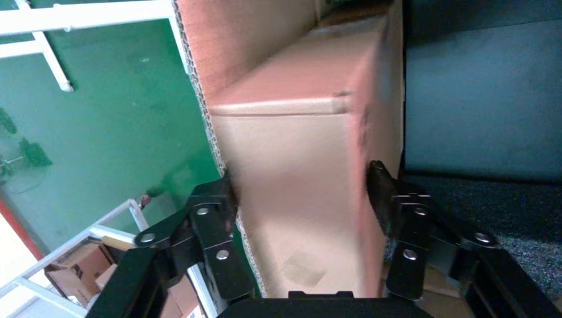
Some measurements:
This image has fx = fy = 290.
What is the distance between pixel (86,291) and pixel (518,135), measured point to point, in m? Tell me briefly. Estimated: 1.62 meters.
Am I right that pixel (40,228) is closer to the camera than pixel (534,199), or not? no
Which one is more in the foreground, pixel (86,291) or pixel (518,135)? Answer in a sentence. Pixel (518,135) is the nearer one.
